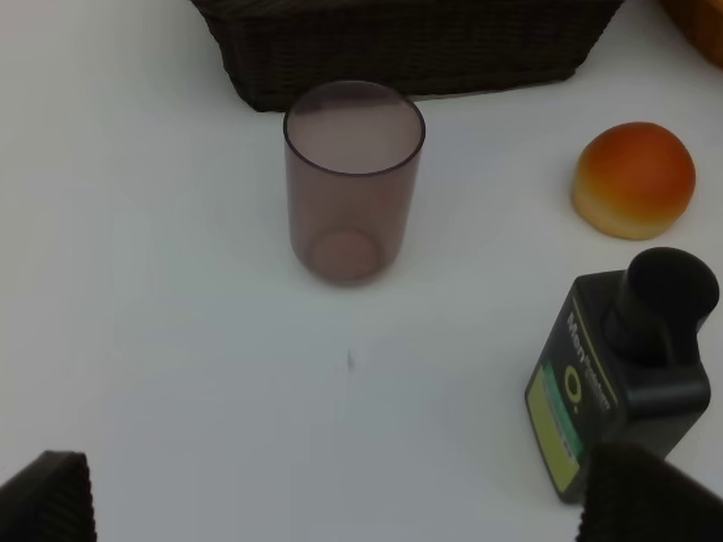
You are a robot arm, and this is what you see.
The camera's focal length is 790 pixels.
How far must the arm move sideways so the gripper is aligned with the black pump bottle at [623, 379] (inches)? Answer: 4 in to the right
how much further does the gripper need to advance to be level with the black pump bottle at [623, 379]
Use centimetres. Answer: 14 cm
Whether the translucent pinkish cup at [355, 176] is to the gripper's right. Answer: yes
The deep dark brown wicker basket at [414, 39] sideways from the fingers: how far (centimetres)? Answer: 6 cm to the right
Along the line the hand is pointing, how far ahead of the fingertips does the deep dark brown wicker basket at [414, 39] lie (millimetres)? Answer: 395 mm
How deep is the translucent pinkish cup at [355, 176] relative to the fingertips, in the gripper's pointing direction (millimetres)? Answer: 240 mm
